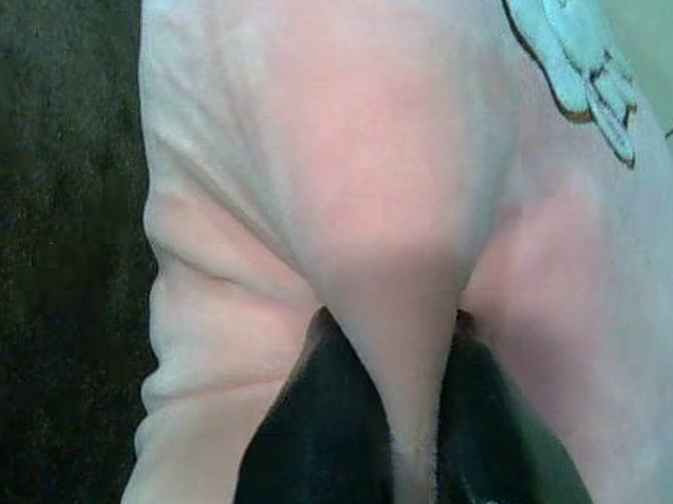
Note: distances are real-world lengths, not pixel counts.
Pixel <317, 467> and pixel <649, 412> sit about 86 millimeters from each other.
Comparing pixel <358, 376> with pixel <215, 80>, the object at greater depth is pixel <215, 80>.
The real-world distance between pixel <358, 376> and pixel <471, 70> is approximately 49 millimeters.
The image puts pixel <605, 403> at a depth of 110 millimeters.
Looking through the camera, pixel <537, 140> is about 113 millimeters away.
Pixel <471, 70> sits 87 millimeters from the camera.
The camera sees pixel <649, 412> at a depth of 116 millimeters.
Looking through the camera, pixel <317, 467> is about 59 millimeters away.
